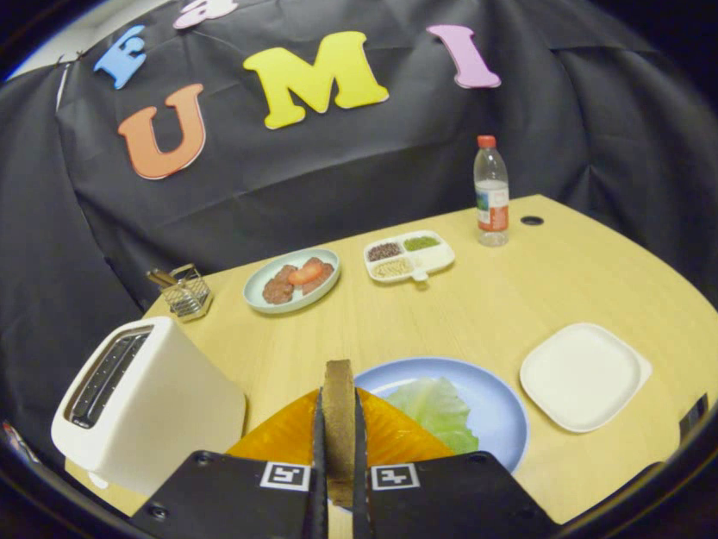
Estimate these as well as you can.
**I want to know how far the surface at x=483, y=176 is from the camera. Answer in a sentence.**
Its depth is about 429 millimetres.

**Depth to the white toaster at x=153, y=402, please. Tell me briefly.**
Roughly 141 millimetres from the viewpoint.

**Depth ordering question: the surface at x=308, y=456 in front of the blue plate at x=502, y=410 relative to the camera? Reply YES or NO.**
YES.

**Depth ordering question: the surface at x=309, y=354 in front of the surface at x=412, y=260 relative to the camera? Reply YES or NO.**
YES.

